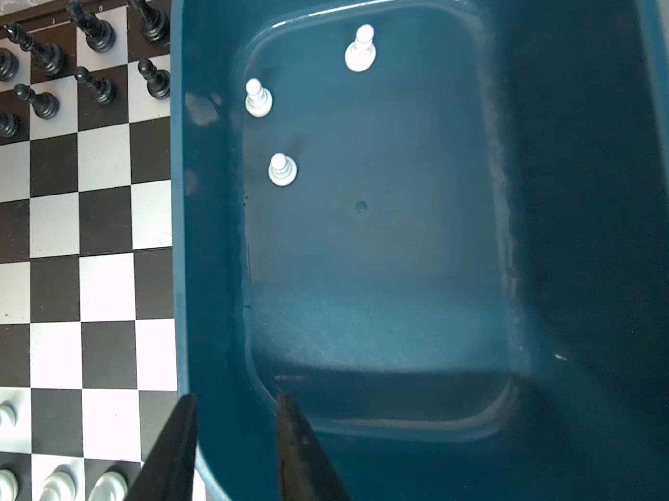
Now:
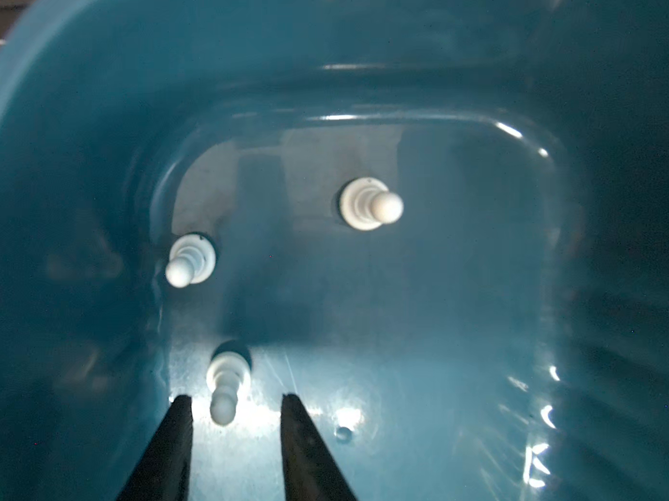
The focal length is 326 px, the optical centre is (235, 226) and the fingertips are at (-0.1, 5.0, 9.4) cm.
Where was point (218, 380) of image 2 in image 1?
[276, 171]
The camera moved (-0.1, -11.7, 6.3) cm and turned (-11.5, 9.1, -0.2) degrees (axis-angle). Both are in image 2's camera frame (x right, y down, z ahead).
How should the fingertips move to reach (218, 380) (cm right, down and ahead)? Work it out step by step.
Match in image 1: (276, 171)
Lens distortion: small
Without the rotation = (276, 171) rotated by (11.5, -9.1, 0.2) degrees = (225, 101)
Shift in y = 101 - 380 = -279 px
Pixels from centre = 101 - 226 = -125 px
Depth = (focal length × move down - pixels from centre × move ahead) / shift = (326 × (-11.7) - (-125) × 6.3) / (-279) = (-3814.2 - (-787.5)) / (-279) = -3026.7 / (-279) = 10.8 cm
Right of the camera ≈ -0.6 cm
Down from the camera ≈ 4.8 cm
Offset = (right, down, depth) - fingertips = (-0.6, 4.8, 10.8) - (-0.1, 5.0, 9.4) = (-0.5, -0.2, 1.4) cm
Between the fingers? maybe
